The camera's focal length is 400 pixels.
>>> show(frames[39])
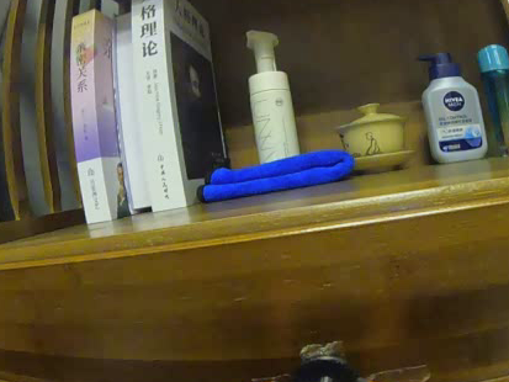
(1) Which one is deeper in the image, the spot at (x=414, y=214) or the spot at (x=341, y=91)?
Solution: The spot at (x=341, y=91)
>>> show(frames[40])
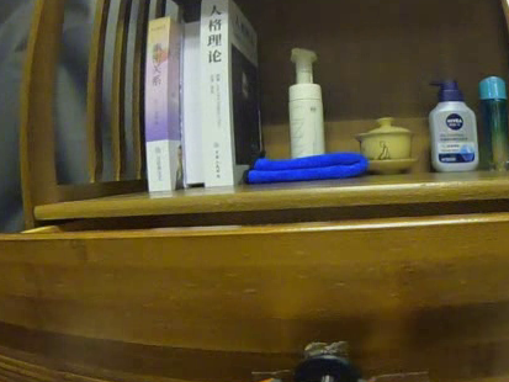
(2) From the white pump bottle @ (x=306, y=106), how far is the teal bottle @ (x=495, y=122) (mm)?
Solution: 249 millimeters
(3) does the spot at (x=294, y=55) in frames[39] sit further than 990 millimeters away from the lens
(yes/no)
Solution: No
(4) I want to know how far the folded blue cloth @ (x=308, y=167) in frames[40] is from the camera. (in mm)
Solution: 456 millimeters
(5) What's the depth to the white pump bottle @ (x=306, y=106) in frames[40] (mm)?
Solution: 504 millimeters
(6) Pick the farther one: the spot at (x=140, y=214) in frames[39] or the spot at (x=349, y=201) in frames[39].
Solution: The spot at (x=140, y=214) in frames[39]
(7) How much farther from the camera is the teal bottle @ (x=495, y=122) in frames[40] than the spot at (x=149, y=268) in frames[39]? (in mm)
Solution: 283 millimeters
